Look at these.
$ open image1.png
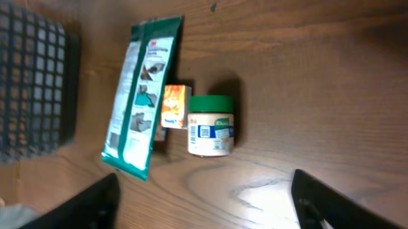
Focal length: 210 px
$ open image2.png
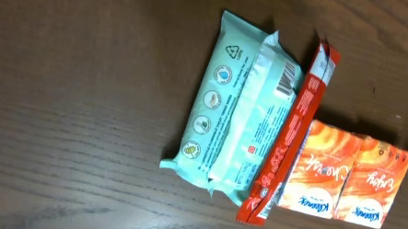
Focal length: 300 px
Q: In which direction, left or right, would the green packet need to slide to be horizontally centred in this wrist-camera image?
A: left
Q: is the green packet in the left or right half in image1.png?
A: left
